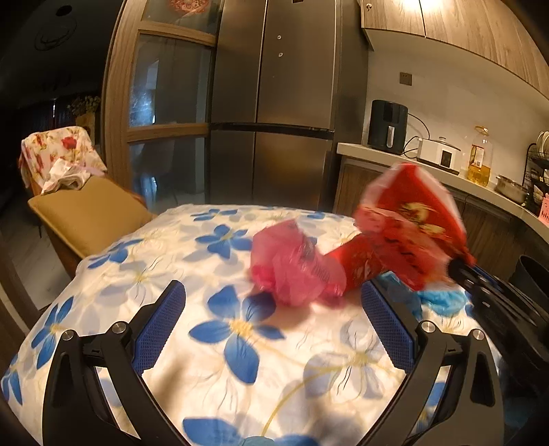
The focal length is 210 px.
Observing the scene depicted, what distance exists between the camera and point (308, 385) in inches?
5.30

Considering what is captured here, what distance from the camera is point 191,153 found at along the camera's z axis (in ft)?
3.831

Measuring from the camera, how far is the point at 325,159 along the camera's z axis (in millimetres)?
814

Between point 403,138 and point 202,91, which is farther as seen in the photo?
point 202,91

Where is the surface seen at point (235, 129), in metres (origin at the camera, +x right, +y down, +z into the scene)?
(-0.194, -0.488, 1.007)

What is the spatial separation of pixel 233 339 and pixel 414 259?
184 millimetres

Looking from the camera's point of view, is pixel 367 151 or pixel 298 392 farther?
pixel 367 151

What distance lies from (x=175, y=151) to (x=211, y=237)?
965mm

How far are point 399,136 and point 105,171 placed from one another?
1.468 metres

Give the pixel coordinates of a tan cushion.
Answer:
[82,212]

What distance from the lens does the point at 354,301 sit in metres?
0.235

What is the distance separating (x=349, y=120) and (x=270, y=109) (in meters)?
0.406

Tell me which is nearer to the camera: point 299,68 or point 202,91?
point 299,68

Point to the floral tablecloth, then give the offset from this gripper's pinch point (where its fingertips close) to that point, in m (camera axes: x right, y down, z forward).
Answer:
(219,329), offset (-0.050, 0.064, 0.047)

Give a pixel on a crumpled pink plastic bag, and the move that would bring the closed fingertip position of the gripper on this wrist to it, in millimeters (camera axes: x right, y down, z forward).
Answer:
(291, 263), offset (15, -3, 37)

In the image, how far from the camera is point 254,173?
3.363 feet

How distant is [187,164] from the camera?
1166 mm

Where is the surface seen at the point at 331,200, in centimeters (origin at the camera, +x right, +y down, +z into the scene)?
(27.8, -11.6, 98.0)

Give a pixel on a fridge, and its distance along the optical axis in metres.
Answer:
(275,103), 0.828 metres

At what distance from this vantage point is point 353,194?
92.1 cm

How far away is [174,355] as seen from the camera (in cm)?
14.0
